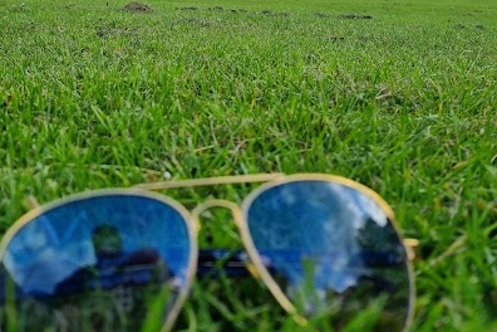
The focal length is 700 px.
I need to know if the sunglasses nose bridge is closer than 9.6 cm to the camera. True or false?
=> False.
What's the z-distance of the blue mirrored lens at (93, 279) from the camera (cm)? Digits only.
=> 21.0
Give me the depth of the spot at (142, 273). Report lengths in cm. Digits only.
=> 21.2
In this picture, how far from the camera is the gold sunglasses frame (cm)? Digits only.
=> 22.1
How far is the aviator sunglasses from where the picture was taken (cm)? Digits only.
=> 21.3
